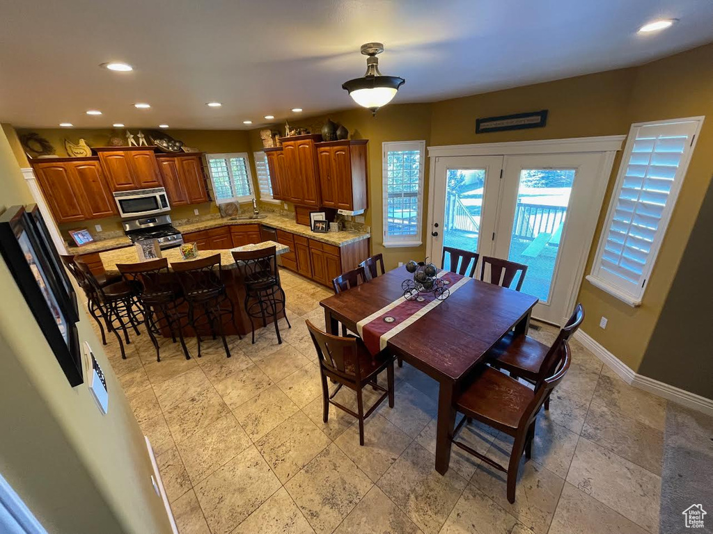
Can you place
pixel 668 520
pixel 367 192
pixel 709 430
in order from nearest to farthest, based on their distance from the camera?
pixel 668 520 < pixel 709 430 < pixel 367 192

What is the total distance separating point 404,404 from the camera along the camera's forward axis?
2.41 meters

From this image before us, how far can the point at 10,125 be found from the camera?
355 cm

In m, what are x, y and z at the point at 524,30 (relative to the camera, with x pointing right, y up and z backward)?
(0.93, 1.31, -1.54)

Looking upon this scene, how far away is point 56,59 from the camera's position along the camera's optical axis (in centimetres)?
158

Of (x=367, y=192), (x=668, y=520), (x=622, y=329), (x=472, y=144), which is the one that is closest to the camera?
(x=668, y=520)

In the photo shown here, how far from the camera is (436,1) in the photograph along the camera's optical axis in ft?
4.02

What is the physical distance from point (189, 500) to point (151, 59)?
280cm

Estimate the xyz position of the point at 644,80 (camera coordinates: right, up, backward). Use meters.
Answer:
(2.37, 1.54, -2.28)

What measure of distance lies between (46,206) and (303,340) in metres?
4.28

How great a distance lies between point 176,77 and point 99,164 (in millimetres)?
3499

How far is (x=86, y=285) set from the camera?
9.80 feet

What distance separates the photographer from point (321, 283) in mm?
4664

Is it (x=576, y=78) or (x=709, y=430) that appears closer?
(x=709, y=430)

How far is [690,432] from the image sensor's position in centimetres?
205

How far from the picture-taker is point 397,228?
4246 mm

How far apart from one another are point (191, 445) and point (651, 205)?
4147 mm

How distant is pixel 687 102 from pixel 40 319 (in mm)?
3696

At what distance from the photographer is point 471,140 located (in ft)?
11.2

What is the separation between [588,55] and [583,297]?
2.27 m

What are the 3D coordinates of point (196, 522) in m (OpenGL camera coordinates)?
(-0.98, -1.57, -1.70)

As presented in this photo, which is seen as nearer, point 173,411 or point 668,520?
point 668,520

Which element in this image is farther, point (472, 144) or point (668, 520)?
point (472, 144)
